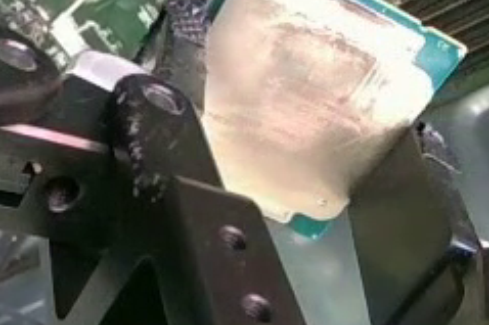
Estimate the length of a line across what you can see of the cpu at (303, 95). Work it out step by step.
True size: about 3.8 cm
Edges: (205, 42), (389, 142)
Apparent size = sqrt((389 - 205)^2 + (142 - 42)^2) = 209 px
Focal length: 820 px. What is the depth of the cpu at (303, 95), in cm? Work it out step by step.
Depth = focal length * true size / apparent size = 820 * 3.8 / 209 = 14.9 cm
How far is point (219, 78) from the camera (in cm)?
14.3
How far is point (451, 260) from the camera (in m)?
0.124
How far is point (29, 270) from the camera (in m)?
0.384
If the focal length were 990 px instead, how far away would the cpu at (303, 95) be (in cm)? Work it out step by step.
Depth = focal length * true size / apparent size = 990 * 3.8 / 209 = 18.0 cm
